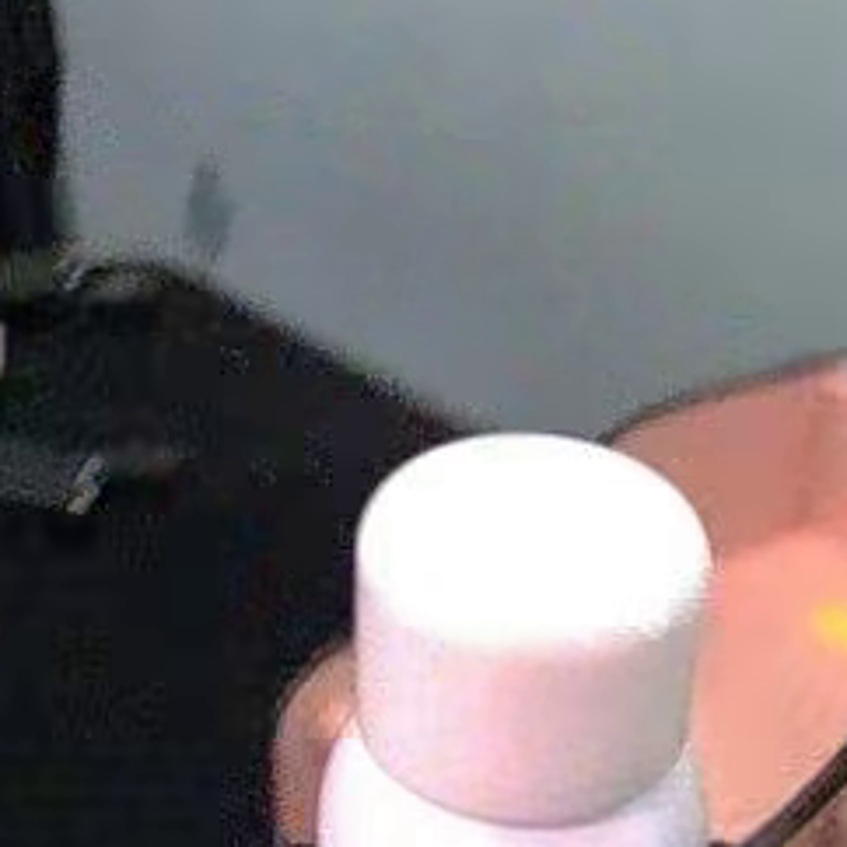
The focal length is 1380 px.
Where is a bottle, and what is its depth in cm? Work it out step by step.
Position in the image: (509, 841)
Opposite edges: (320, 813), (705, 818)
Size in the image = √((705 - 320)² + (818 - 813)²) = 385 px
True size ≈ 3.8 cm
Depth = focal length × true size / size in the image = 1380 × 3.8 / 385 = 13.6 cm
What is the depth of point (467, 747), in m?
0.12
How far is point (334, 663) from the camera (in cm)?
33.7
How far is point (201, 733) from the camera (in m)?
0.47
